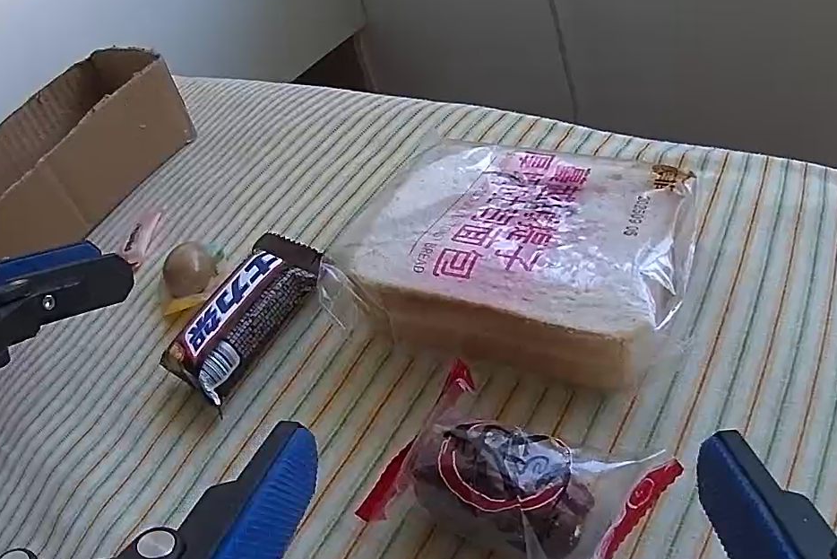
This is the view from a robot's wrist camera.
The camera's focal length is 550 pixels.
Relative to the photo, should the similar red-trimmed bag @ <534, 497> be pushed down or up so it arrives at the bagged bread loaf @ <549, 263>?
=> up
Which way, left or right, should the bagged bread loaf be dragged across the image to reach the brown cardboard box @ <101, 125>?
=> left
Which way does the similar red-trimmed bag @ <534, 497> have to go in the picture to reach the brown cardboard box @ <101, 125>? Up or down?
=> up
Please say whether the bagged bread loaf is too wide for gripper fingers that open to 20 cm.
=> no
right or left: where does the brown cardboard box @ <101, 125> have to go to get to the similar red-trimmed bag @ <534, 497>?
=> right
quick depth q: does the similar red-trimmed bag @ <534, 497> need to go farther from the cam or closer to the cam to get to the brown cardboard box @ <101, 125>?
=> farther
